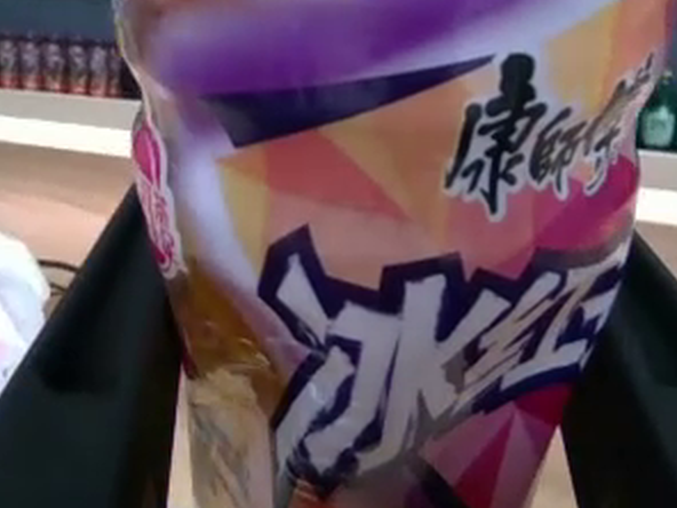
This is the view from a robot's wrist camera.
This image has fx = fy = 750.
Q: Check which of point 490,88 and point 78,353 is farther from the camera. Reply in plain English.
A: Between point 490,88 and point 78,353, the more distant from the lens is point 78,353.
Q: What's the range from the camera to point 99,83 (centimetres)? Reply in plain English.
A: Along the camera's viewing axis, point 99,83 is 202.6 cm out.
Q: Give the depth of point 222,138 relative to the camera. Give it in centimetres. Reply in plain English.
A: The scene depth at point 222,138 is 6.9 cm.
